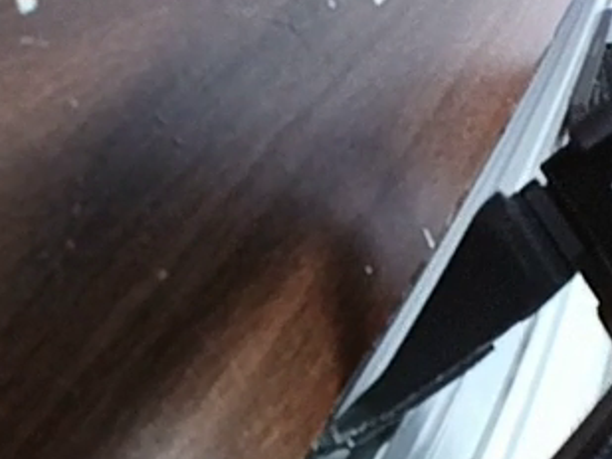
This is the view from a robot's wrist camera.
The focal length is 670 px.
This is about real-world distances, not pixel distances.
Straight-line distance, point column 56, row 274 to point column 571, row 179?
9.3 centimetres
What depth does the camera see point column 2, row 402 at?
8.3 centimetres
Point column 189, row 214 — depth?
11.5 centimetres
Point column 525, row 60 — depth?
27.6 centimetres
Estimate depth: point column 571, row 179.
12.1 centimetres
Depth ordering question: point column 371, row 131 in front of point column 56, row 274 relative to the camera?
no
